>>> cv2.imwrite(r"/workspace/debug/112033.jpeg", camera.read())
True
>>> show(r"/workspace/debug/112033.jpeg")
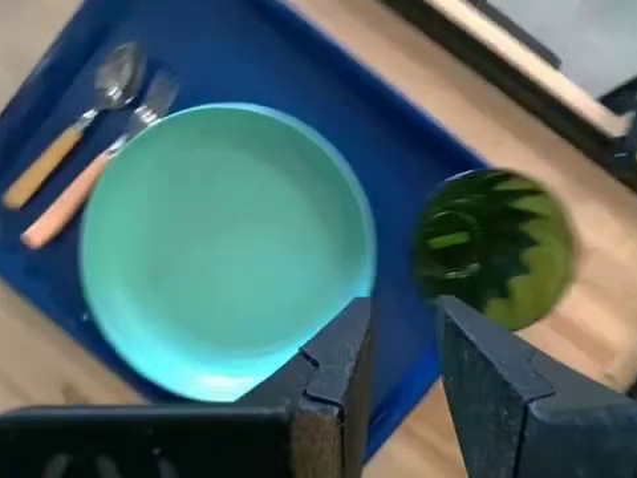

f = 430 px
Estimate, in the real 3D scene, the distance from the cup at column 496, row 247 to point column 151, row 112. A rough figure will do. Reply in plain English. A straight line from the cup at column 496, row 247 to point column 151, row 112 would be 34 cm long.
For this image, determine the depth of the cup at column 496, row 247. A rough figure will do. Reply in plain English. The cup at column 496, row 247 lies at roughly 23 cm from the camera.
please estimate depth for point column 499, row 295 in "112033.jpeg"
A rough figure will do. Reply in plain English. In camera coordinates, point column 499, row 295 in "112033.jpeg" has a depth of 23 cm.
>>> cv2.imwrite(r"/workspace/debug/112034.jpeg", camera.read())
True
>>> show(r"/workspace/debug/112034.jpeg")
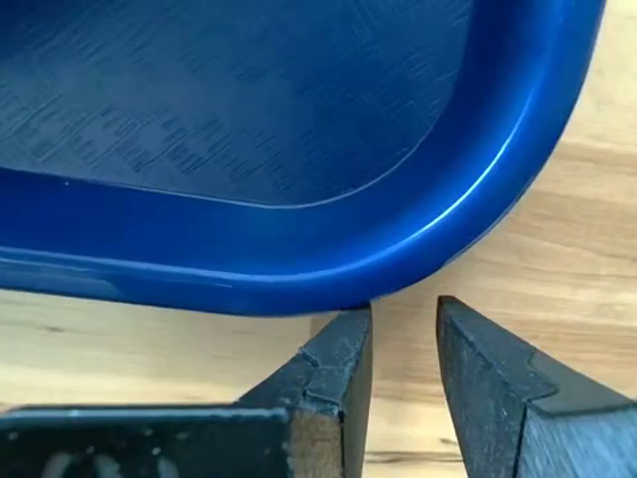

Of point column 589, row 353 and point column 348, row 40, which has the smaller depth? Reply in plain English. The nearer to the camera, of point column 589, row 353 and point column 348, row 40, is point column 348, row 40.
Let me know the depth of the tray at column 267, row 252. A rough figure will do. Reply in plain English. The distance between the lens and the tray at column 267, row 252 is 10 cm.
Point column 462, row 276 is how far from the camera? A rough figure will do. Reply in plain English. From where the picture was taken, point column 462, row 276 is about 12 cm away.
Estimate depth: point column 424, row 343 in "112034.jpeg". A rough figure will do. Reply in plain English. Looking through the camera, point column 424, row 343 in "112034.jpeg" is about 13 cm away.
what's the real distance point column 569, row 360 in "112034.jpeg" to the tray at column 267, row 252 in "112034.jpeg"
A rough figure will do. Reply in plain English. The Euclidean distance from point column 569, row 360 in "112034.jpeg" to the tray at column 267, row 252 in "112034.jpeg" measures 10 cm.
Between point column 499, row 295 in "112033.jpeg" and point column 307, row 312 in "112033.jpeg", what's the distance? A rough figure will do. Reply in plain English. In the real scene, point column 499, row 295 in "112033.jpeg" and point column 307, row 312 in "112033.jpeg" are separated by 20 cm, point to point.
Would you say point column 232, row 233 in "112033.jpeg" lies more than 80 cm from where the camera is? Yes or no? no
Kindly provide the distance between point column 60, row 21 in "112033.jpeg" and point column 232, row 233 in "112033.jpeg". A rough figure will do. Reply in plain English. From point column 60, row 21 in "112033.jpeg" to point column 232, row 233 in "112033.jpeg" it is 26 cm.
